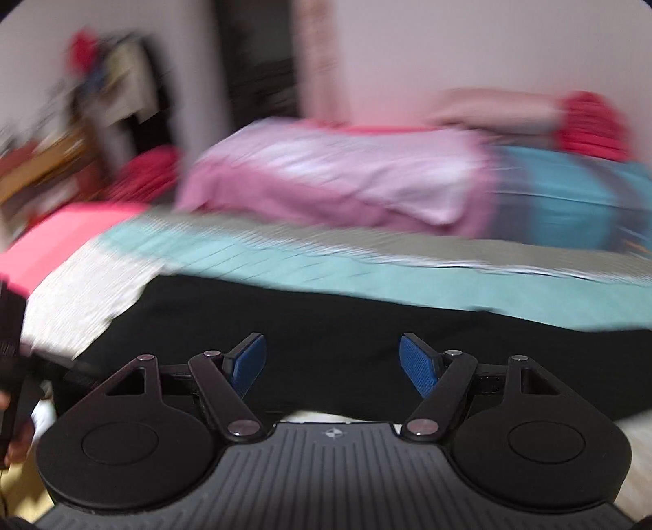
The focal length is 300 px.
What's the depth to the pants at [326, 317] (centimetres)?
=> Roughly 30.6 cm from the viewpoint.
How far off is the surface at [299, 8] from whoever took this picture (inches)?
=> 41.7 in from the camera.
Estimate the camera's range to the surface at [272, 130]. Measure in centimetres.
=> Depth: 112.5 cm.
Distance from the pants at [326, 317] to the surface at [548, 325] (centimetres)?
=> The distance is about 23.0 cm.
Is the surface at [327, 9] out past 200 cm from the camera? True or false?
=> false
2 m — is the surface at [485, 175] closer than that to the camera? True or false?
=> true
